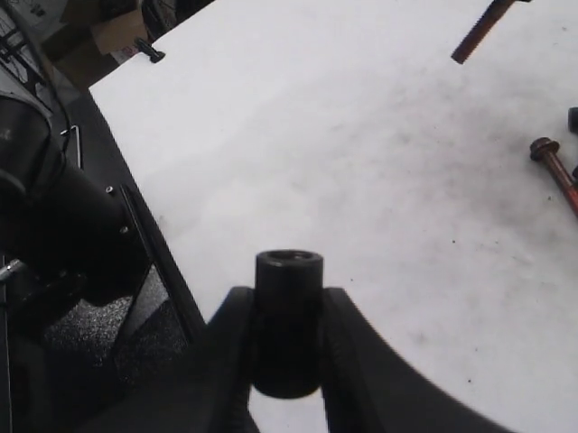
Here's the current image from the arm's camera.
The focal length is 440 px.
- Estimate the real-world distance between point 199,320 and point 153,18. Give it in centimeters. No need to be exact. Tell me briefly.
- The straight-line distance between point 199,320 and point 153,18 is 176 centimetres.
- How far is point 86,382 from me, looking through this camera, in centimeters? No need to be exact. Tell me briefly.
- In camera coordinates, point 86,382 has a depth of 37 centimetres.
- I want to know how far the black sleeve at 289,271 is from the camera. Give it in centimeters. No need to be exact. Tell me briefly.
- Along the camera's viewing axis, the black sleeve at 289,271 is 10 centimetres out.
